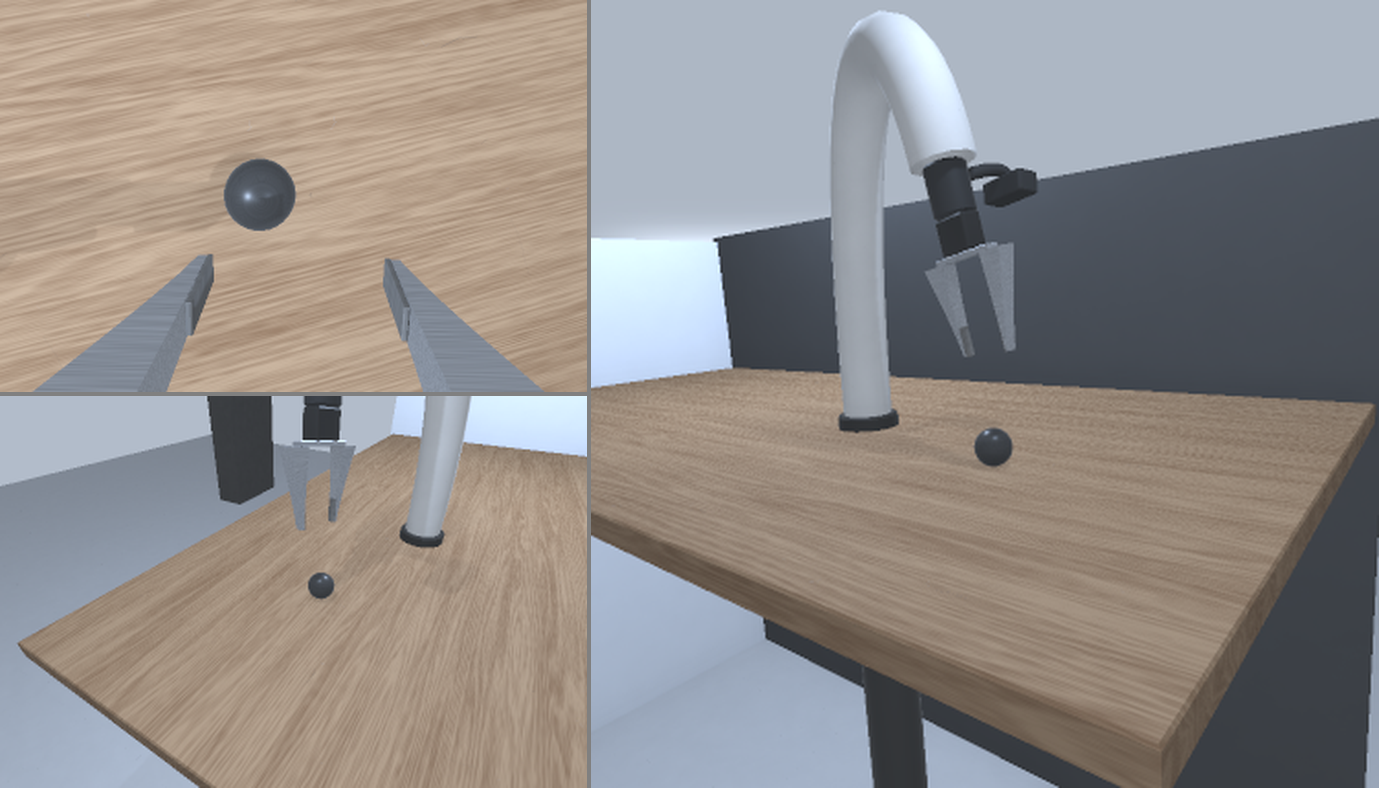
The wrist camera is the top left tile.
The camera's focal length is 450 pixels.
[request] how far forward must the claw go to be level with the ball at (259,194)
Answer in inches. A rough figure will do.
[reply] About 3in
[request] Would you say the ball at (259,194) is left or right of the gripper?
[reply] Left
